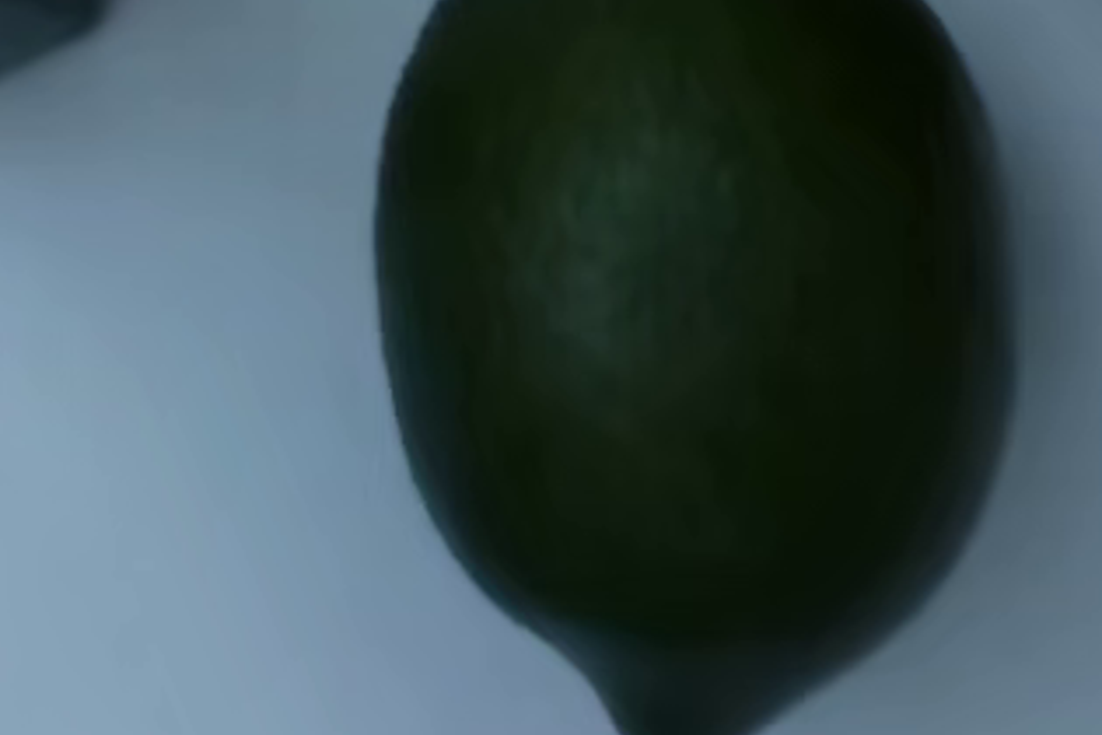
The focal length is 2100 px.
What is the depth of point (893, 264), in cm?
17.9
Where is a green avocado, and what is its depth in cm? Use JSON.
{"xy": [687, 299], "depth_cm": 17.5}
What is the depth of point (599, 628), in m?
0.184
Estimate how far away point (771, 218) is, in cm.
17.5
